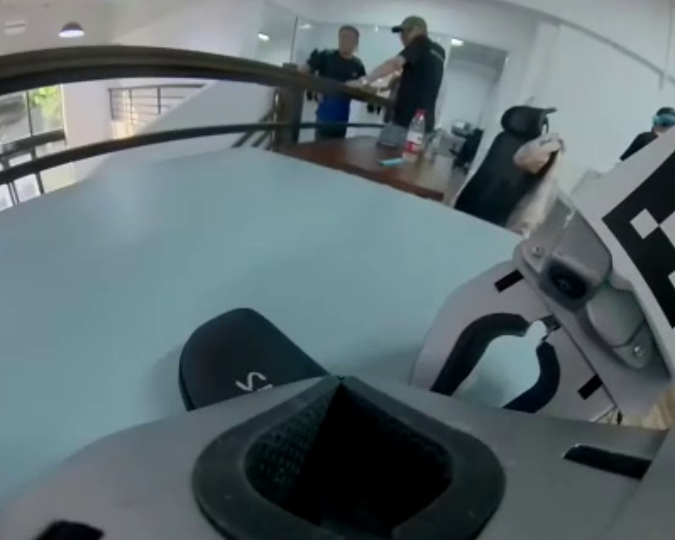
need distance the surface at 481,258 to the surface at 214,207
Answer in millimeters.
Best guess: 422 mm.

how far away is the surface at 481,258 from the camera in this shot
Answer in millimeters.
Estimated at 367 mm.

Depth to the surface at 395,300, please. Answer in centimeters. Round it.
Close to 27 cm.

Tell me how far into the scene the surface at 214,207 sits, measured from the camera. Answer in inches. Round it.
Close to 14 in.

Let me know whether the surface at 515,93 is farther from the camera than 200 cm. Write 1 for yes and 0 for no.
1

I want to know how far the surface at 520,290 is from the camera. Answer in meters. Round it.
I'd estimate 0.11 m.

